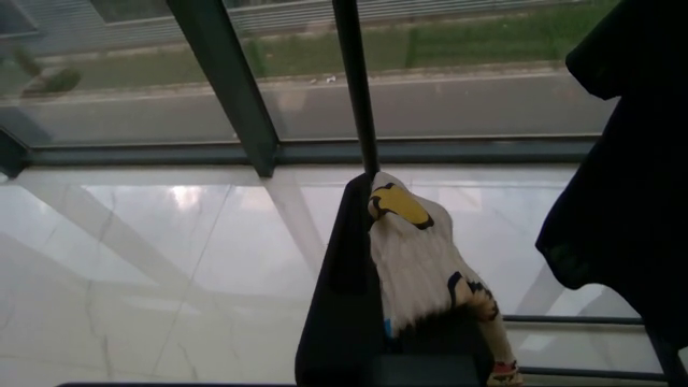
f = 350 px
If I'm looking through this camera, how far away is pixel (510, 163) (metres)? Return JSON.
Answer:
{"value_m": 1.5}
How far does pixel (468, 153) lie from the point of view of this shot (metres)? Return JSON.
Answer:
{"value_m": 1.5}
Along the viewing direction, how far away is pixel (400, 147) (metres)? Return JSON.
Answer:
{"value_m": 1.6}
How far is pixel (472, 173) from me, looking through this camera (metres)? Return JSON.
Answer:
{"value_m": 1.5}
